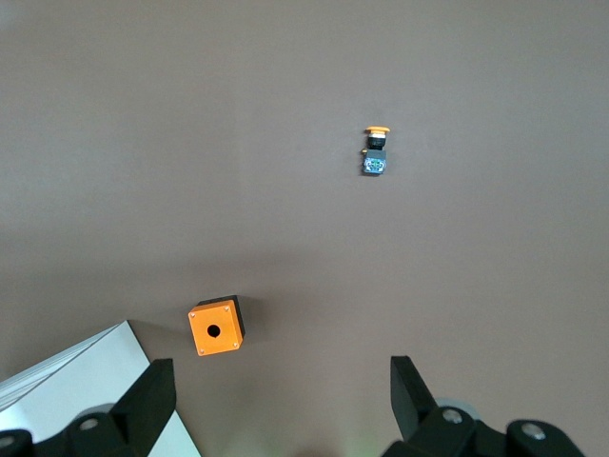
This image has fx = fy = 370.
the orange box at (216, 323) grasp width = 8 centimeters.
